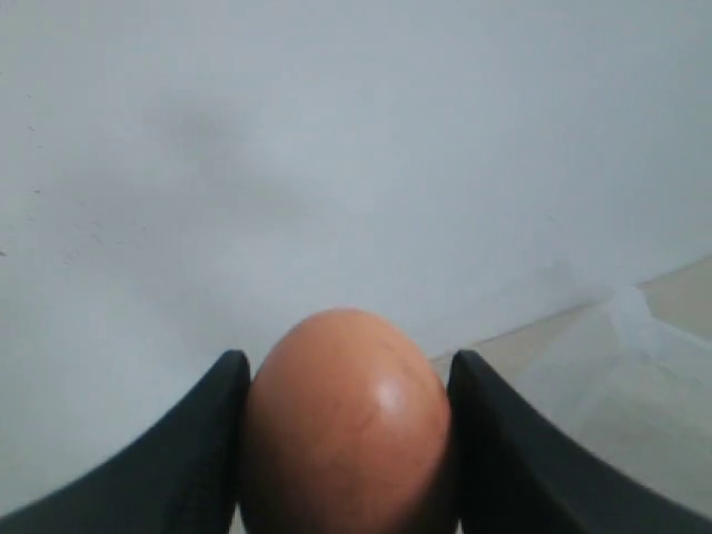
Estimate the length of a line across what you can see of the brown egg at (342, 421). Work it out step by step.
Physical span ≈ 3.8 cm
Edges: (244, 421), (450, 421)
Apparent span = 450 - 244 = 206 px
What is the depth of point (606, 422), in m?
0.429
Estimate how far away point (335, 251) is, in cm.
51.2
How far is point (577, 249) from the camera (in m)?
0.501
